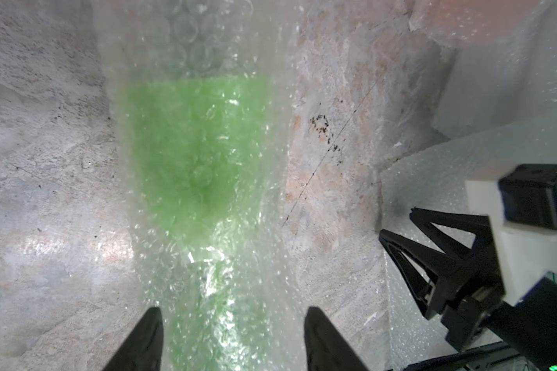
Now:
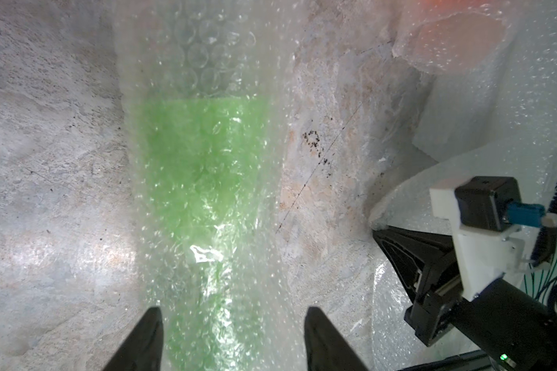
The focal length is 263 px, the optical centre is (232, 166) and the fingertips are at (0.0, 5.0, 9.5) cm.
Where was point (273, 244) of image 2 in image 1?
[279, 238]
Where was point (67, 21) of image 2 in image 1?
[44, 1]
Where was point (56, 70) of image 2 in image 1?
[36, 57]
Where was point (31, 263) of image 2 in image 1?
[23, 262]
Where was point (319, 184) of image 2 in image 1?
[328, 172]
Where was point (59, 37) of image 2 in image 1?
[37, 19]
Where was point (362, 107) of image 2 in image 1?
[376, 87]
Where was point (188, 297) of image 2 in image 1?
[187, 298]
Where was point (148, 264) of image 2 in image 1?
[144, 264]
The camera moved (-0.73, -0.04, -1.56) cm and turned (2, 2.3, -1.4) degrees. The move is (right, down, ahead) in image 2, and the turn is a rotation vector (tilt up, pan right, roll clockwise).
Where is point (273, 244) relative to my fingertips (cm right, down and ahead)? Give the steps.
Match in image 1: (279, 238)
Lens distortion: small
Corrected for the turn = (279, 238) rotated by (-2, -2.3, 1.4) degrees = (267, 248)
Shift in x = 267 - 273 = -6 px, too small to triangulate
Estimated depth ≈ 25.7 cm
Right of the camera ≈ 4.1 cm
Down from the camera ≈ 7.1 cm
From the fingertips = (right, down, depth) - fingertips = (4.1, 7.1, 25.7) - (0.0, 5.0, 9.5) = (4.1, 2.1, 16.2) cm
Between the fingers? no
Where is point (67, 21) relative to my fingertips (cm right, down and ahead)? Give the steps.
Match in image 1: (44, 1)
Lens distortion: small
Corrected for the turn = (44, 1) rotated by (-2, -2.3, 1.4) degrees = (36, 4)
Shift in x = 36 - 67 = -31 px
Pixels from centre = 36 - 232 = -196 px
Depth = (focal length * move right - pixels from centre * move ahead) / shift = (263 * (-0.73) - (-196) * (-1.56)) / (-31) = (-191.99 - 305.76) / (-31) = -497.75 / (-31) = 16.1 cm
Right of the camera ≈ -10.1 cm
Down from the camera ≈ -8.4 cm
From the fingertips = (right, down, depth) - fingertips = (-10.1, -8.4, 16.1) - (0.0, 5.0, 9.5) = (-10.1, -13.4, 6.6) cm
Between the fingers? no
